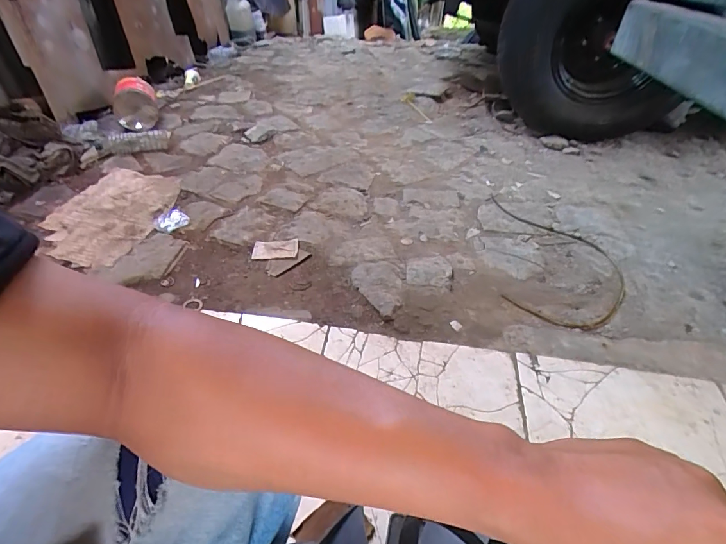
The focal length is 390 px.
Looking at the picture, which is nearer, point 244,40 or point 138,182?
point 138,182

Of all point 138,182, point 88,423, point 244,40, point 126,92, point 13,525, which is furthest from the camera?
point 244,40

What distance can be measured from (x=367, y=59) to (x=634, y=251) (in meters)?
1.294

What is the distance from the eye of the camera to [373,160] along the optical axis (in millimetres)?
1344

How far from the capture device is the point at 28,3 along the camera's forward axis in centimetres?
112.9

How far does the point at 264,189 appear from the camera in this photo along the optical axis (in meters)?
1.211

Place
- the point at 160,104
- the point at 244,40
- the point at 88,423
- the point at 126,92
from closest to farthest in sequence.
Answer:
the point at 88,423
the point at 126,92
the point at 160,104
the point at 244,40

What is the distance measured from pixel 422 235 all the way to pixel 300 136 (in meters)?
0.647

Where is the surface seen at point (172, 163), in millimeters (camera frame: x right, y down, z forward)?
(-599, -343, 1238)

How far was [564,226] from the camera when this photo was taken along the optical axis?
3.544 feet

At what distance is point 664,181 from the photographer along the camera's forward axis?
120.9cm

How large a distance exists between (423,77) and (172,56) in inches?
41.68

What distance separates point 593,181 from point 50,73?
5.521 ft

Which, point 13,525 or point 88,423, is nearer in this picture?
point 88,423

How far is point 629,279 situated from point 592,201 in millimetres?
313

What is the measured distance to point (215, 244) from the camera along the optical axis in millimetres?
1028

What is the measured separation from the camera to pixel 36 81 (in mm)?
1102

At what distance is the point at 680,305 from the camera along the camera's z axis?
86.5 cm

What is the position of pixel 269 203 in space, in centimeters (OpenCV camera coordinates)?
(-27.4, -19.9, 114.6)

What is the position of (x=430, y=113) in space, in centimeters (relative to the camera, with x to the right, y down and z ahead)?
(26.1, -61.0, 151.6)

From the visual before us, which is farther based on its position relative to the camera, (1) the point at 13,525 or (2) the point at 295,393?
(1) the point at 13,525

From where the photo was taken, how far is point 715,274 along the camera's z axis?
3.036 ft

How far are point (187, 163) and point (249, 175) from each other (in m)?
0.198
